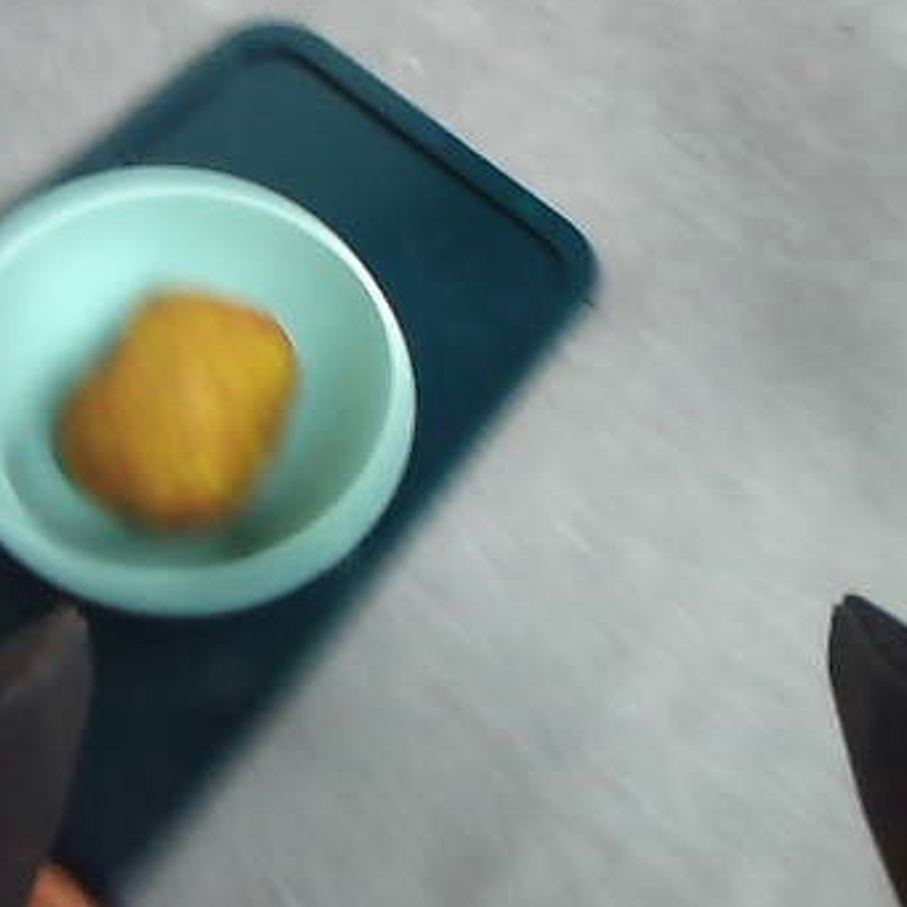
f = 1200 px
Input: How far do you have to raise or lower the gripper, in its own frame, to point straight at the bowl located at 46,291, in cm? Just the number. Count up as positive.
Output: -3.6
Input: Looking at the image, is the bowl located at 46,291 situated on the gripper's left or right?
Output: left
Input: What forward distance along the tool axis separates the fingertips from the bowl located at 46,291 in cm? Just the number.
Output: 22.8
